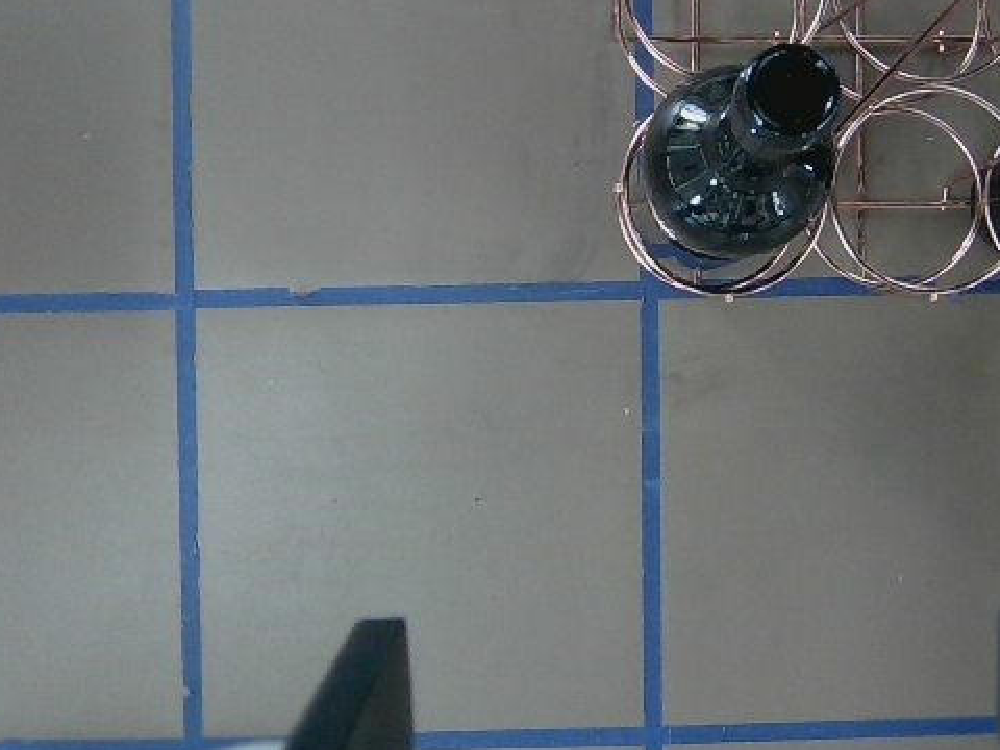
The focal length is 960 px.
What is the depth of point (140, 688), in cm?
50.9
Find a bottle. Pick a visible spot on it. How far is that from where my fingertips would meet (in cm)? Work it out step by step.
Where the fingertips would meet: at (698, 632), depth: about 16.0 cm
Bottle: at (771, 98), depth: about 25.8 cm
Ahead = object depth - fingertip depth = 25.8 - 16.0 = 9.8 cm
Right of the fingertips: about 2.6 cm
Down from the fingertips: about -10.6 cm
Straight-line distance = sqrt(ahead^2 + right^2 + down^2) = sqrt(9.8^2 + 2.6^2 + (-10.6)^2) = 14.7 cm
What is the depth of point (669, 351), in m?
0.51
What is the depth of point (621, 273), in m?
0.51
